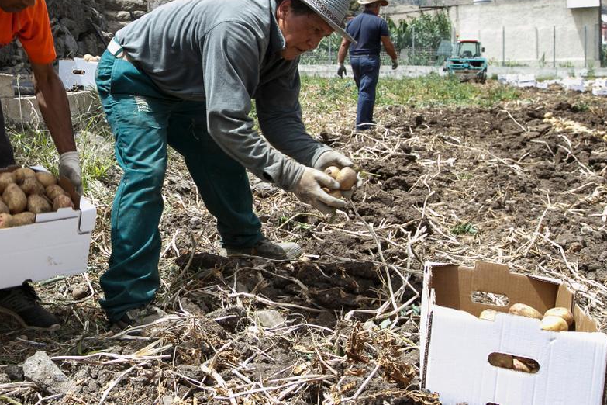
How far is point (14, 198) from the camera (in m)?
2.809
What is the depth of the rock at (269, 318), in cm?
306.4
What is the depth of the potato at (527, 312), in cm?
249.6
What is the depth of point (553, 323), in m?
2.320
